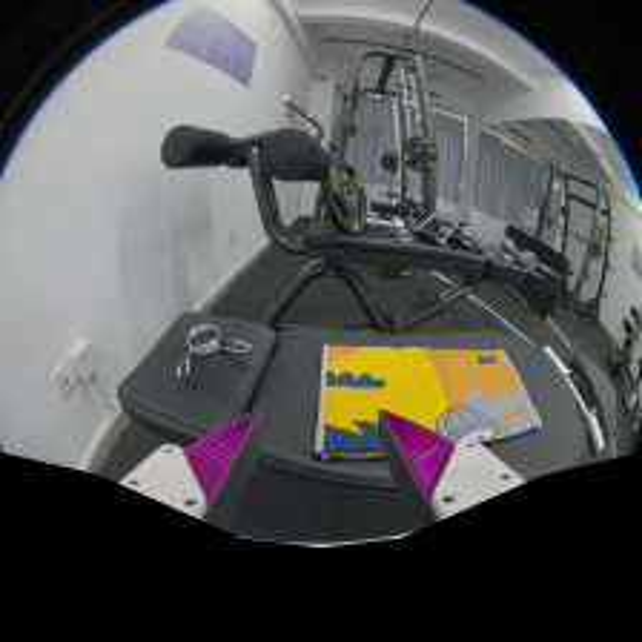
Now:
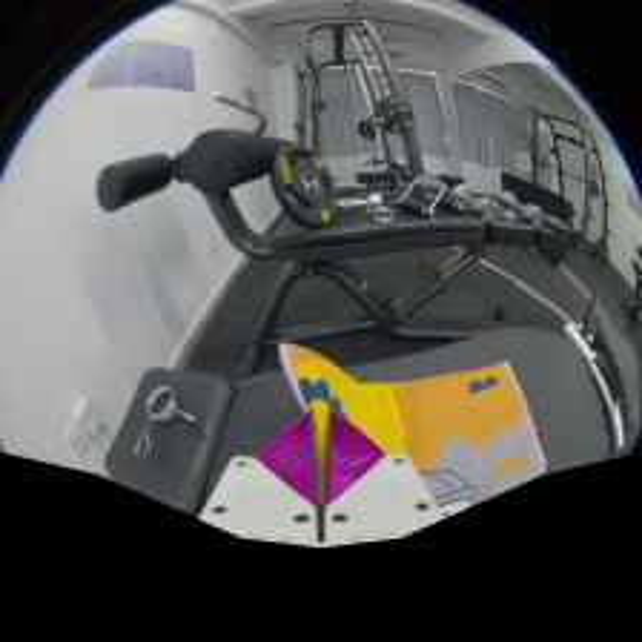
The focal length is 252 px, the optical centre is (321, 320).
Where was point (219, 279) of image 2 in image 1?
[228, 270]
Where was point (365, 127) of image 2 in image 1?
[388, 160]
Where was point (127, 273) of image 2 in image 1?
[155, 236]
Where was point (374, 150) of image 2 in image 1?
[391, 183]
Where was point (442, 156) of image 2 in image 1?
[454, 200]
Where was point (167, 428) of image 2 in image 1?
[203, 362]
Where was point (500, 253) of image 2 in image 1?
[491, 298]
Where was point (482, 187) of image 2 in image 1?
[486, 237]
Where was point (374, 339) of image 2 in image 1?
hidden
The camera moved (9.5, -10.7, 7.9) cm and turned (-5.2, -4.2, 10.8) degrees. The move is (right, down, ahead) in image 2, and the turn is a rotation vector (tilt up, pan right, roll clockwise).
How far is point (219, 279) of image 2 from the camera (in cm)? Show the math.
In image 1: (228, 270)
Lens distortion: too large to triangulate
Depth ~ 158.0 cm
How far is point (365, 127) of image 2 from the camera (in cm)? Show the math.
In image 1: (388, 160)
Lens distortion: too large to triangulate
Depth ~ 250.8 cm
